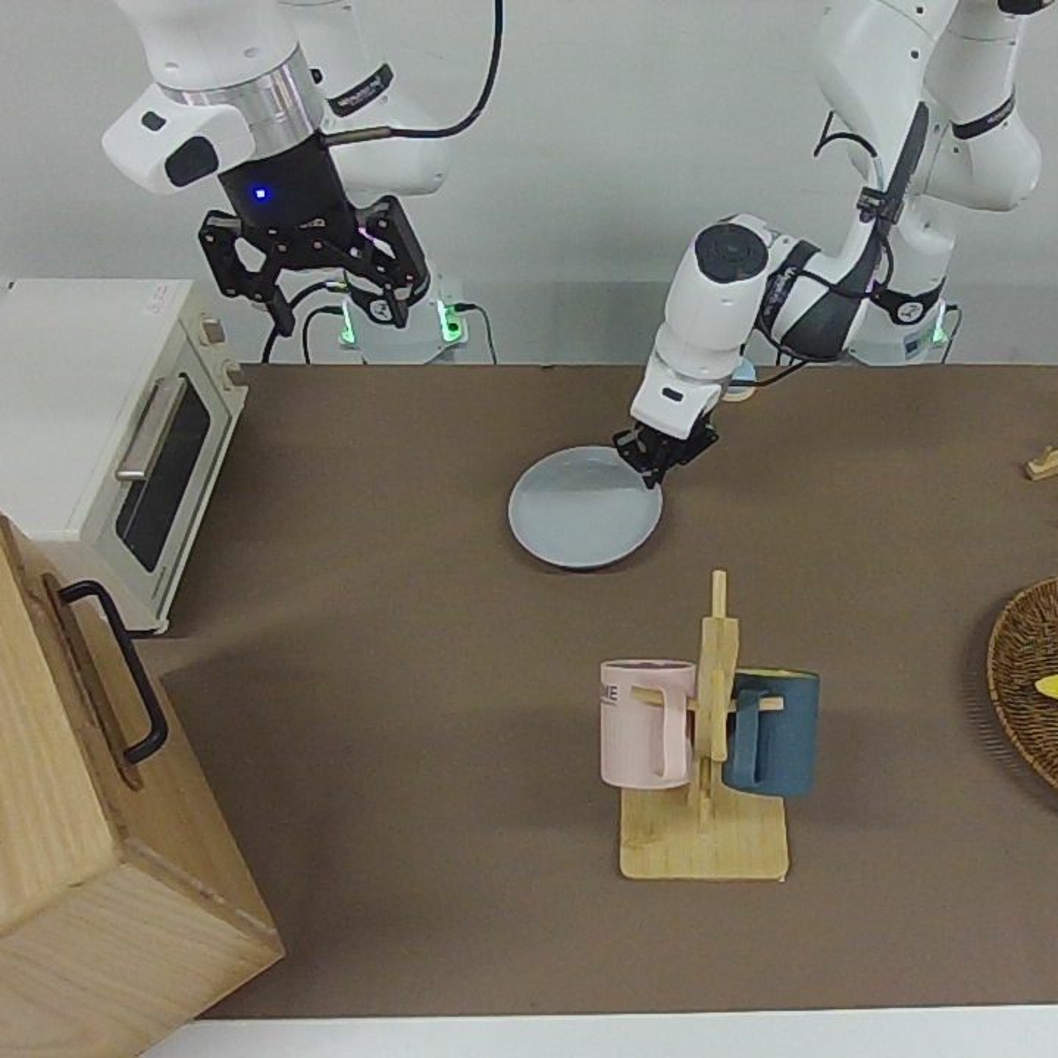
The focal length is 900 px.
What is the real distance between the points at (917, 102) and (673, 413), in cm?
36.8
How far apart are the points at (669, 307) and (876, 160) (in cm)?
24.0
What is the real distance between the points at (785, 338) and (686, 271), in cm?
14.0
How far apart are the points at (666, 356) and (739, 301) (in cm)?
10.6
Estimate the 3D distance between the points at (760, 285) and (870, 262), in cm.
12.5
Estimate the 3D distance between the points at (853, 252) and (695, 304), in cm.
17.2
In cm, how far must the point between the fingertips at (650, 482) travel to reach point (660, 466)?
4.2
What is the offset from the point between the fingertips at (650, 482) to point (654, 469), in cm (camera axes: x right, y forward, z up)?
0.6, -4.5, 1.3
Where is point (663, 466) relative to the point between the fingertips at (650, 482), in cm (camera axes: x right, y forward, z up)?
1.6, -4.1, 1.7
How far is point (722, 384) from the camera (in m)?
0.926
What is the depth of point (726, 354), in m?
0.891
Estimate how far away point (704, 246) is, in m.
0.824
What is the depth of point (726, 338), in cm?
86.1
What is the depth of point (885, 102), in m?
0.832
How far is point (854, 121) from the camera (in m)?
0.853
